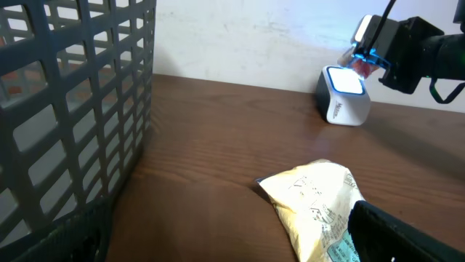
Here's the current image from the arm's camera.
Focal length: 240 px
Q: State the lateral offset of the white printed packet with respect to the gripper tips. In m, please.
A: 0.090 m right
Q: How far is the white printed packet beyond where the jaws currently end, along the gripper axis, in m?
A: 0.136 m
